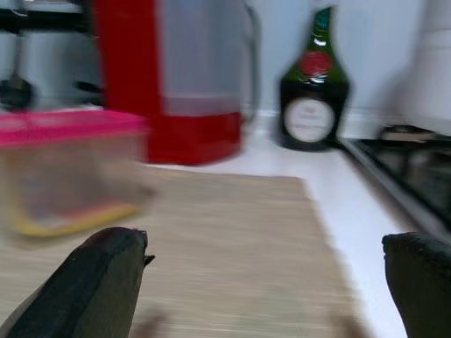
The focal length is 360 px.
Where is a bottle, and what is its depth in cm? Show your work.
Position in the image: (314, 85)
Opposite edges: (282, 78), (348, 79)
Apparent size = √((348 − 282)² + (79 − 78)²) = 66 px
Actual size ≈ 8.3 cm
Distance from the camera = focal length × actual size / apparent size = 360 × 8.3 / 66 = 45.3 cm
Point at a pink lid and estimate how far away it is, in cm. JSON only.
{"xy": [3, 130], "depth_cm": 17.5}
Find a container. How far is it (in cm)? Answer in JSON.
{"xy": [69, 172], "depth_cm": 20.2}
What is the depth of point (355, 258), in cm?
19.8
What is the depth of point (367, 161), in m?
0.387
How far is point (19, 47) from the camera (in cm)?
42.2
